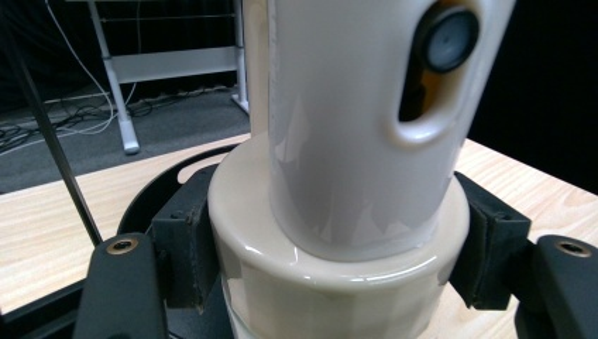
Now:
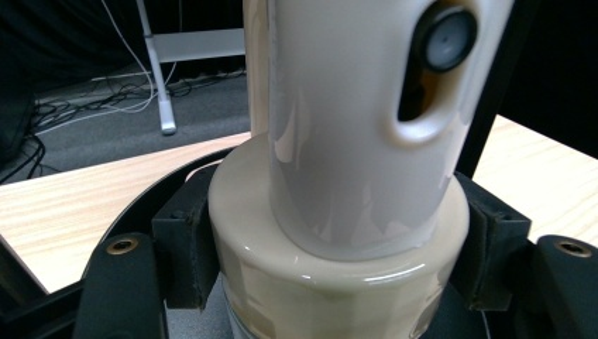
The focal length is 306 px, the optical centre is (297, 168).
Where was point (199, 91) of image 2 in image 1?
[160, 110]
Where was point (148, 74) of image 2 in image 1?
[107, 95]
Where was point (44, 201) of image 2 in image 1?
[53, 202]
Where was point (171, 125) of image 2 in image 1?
[134, 144]
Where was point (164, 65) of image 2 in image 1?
[123, 86]
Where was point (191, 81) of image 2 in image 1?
[151, 101]
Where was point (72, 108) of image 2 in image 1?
[24, 131]
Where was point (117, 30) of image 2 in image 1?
[73, 52]
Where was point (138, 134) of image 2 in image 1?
[100, 155]
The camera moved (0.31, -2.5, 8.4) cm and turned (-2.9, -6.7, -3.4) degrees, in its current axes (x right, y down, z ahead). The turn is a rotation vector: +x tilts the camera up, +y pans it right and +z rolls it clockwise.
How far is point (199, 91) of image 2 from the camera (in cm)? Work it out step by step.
In image 1: (160, 110)
Lens distortion: small
Corrected for the turn = (160, 110) rotated by (2.9, 6.7, 3.4) degrees = (204, 90)
Shift in x = 204 - 199 = 5 px, too small to triangulate
Depth ≈ 206.1 cm
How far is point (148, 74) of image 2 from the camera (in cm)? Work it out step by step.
In image 1: (107, 95)
Lens distortion: small
Corrected for the turn = (107, 95) rotated by (2.9, 6.7, 3.4) degrees = (156, 74)
Shift in x = 156 - 148 = 8 px, too small to triangulate
Depth ≈ 189.0 cm
